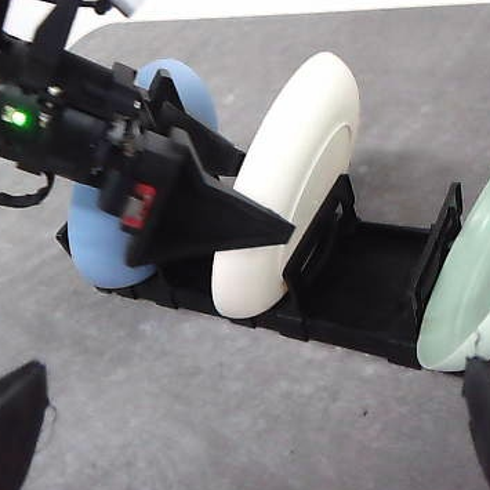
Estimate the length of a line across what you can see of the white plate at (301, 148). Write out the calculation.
True size ≈ 18.0 cm
Edge pixels: (219, 313), (345, 65)
Size in pixels = √((345 - 219)² + (313 - 65)²) = 278 px
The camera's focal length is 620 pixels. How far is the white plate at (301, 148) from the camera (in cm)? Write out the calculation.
Distance from the camera = focal length × true size / size in pixels = 620 × 18.0 / 278 = 40.1 cm
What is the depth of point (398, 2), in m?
0.773
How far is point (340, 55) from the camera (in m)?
0.742
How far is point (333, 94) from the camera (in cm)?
38.7
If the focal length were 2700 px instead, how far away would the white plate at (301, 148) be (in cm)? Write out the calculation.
Distance from the camera = focal length × true size / size in pixels = 2700 × 18.0 / 278 = 174.8 cm
